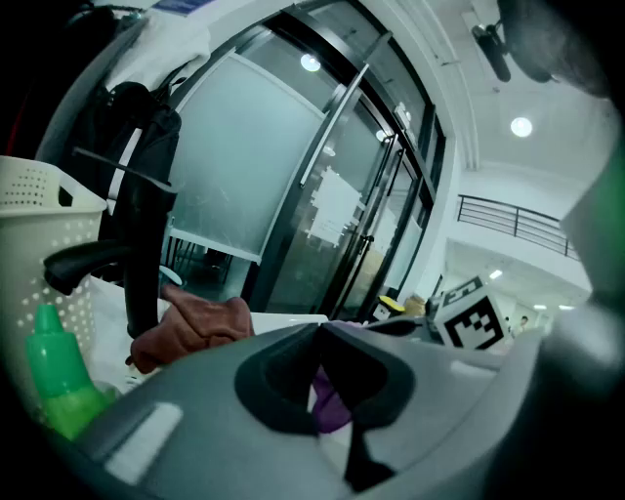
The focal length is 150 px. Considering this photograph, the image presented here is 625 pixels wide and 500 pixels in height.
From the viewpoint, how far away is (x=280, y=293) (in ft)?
3.884

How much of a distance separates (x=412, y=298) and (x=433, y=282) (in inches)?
62.75

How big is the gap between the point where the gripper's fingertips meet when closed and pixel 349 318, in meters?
2.077

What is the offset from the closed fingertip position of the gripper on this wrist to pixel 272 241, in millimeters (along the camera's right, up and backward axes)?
(-299, 106, -841)

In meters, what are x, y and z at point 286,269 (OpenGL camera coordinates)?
(-0.239, -0.153, -1.142)

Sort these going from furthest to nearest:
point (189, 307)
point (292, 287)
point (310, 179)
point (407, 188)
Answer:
point (407, 188)
point (292, 287)
point (310, 179)
point (189, 307)

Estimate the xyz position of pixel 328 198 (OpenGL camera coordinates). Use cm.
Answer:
(9.6, 41.6, -116.1)

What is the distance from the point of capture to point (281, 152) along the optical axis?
2.886 ft

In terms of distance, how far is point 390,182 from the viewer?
4.878ft

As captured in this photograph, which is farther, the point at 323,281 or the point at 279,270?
the point at 323,281

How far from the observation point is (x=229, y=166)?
0.740 meters

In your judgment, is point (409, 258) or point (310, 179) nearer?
point (310, 179)

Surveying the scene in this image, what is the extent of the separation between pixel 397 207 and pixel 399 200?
0.332ft

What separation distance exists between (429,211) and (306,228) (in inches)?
110.93

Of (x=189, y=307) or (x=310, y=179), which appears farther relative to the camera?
(x=310, y=179)

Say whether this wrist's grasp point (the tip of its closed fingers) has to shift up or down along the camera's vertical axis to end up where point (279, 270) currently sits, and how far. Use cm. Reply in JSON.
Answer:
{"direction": "down", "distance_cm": 10.0}

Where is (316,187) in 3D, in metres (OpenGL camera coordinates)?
(0.000, 0.471, -1.073)

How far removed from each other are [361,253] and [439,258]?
2.738 m

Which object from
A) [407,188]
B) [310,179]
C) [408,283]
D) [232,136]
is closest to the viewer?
[232,136]

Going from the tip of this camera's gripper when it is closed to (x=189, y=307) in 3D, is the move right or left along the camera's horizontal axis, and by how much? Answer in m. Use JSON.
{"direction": "left", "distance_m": 0.190}

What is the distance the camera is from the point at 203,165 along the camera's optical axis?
65.9cm

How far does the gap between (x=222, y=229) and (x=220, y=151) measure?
1.552 ft

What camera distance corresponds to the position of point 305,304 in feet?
4.551

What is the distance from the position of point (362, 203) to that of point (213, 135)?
4.354 feet

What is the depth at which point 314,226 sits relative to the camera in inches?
45.96

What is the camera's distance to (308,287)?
4.386ft

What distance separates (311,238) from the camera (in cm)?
118.7
